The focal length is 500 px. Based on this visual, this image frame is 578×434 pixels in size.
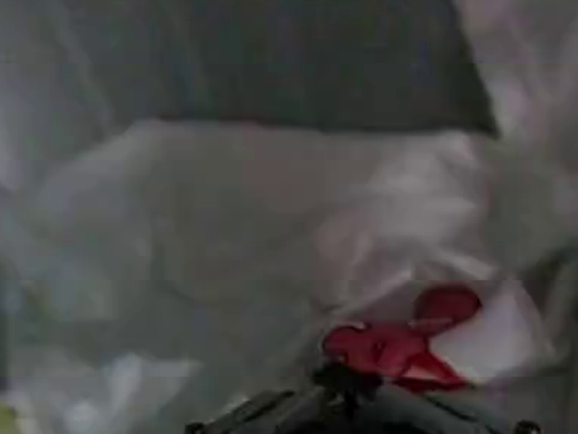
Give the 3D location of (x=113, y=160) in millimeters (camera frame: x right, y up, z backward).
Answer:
(-94, 30, -273)

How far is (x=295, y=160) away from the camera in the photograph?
270 mm

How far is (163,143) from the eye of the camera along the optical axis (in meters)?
0.27

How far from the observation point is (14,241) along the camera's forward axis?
0.28 m

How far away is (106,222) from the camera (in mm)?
278

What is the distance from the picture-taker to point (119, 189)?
0.902 feet

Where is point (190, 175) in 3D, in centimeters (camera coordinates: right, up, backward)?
(-5.3, 2.2, -27.4)

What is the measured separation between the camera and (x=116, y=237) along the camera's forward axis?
27.9cm

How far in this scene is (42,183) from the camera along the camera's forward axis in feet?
0.91

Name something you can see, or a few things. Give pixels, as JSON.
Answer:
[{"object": "pale grey-white garment", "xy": [286, 228]}]

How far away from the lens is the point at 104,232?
10.98 inches
